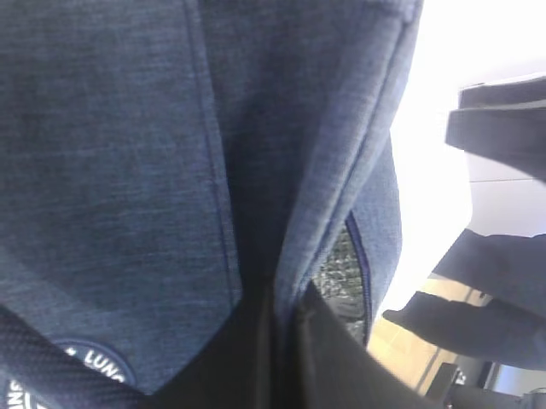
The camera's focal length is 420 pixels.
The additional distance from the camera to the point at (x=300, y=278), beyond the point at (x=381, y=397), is 4.4 centimeters.
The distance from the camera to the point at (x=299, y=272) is 10.4 centimeters.
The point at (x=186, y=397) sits 6.3 centimeters from the camera.
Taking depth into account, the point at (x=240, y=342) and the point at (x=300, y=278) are 3.0 centimeters apart.
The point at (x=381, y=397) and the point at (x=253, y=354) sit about 2.4 centimeters from each other.
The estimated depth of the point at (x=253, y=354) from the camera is 7.6 centimeters.
